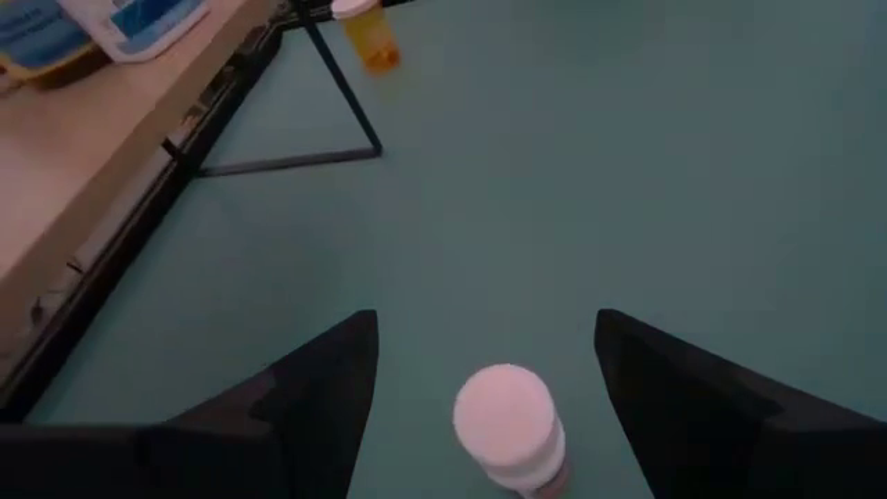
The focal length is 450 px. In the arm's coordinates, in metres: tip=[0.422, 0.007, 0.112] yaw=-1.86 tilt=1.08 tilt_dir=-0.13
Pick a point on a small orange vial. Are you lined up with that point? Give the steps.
Small orange vial: at (374, 40)
Spot straight below the gripper: (519, 400)
Error right in the image ≈ -0.103 m
Error up in the image ≈ 0.368 m
Image right, in the arm's axes = (cos(yaw), sin(yaw)) = (cos(-1.86), sin(-1.86)) = (-0.285, -0.958)
Image up, in the arm's axes = (-sin(yaw), cos(yaw)) = (0.958, -0.285)
Move = error right * image right + error up * image up = -0.103 * (-0.285, -0.958) + 0.368 * (0.958, -0.285) = (0.382, -0.006) m
Goal = tip + move = (0.422, 0.007) + (0.382, -0.006) = (0.804, 0.001) m
Length of the move = sqrt(0.382^2 + (-0.006)^2) = 0.382 m
Lined up (within 0.02 m)? 0.382 >= 0.02, so no
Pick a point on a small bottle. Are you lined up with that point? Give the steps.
Small bottle: at (506, 422)
Spot straight below the gripper: (519, 400)
Error right in the image ≈ -0.004 m
Error up in the image ≈ -0.007 m
Image right, in the arm's axes = (cos(yaw), sin(yaw)) = (cos(-1.86), sin(-1.86)) = (-0.285, -0.958)
Image up, in the arm's axes = (-sin(yaw), cos(yaw)) = (0.958, -0.285)
Move = error right * image right + error up * image up = -0.004 * (-0.285, -0.958) + (-0.007) * (0.958, -0.285) = (-0.006, 0.006) m
Goal = tip + move = (0.422, 0.007) + (-0.006, 0.006) = (0.416, 0.013) m
Length of the move = sqrt((-0.006)^2 + 0.006^2) = 0.008 m
Lined up (within 0.02 m)? 0.008 < 0.02, so yes
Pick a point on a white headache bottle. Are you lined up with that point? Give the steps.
White headache bottle: at (133, 27)
Spot straight below the gripper: (519, 400)
Error right in the image ≈ -0.157 m
Error up in the image ≈ 0.168 m
Image right, in the arm's axes = (cos(yaw), sin(yaw)) = (cos(-1.86), sin(-1.86)) = (-0.285, -0.958)
Image up, in the arm's axes = (-sin(yaw), cos(yaw)) = (0.958, -0.285)
Move = error right * image right + error up * image up = -0.157 * (-0.285, -0.958) + 0.168 * (0.958, -0.285) = (0.206, 0.103) m
Goal = tip + move = (0.422, 0.007) + (0.206, 0.103) = (0.628, 0.110) m
Length of the move = sqrt(0.206^2 + 0.103^2) = 0.230 m
Lined up (within 0.02 m)? 0.230 >= 0.02, so no
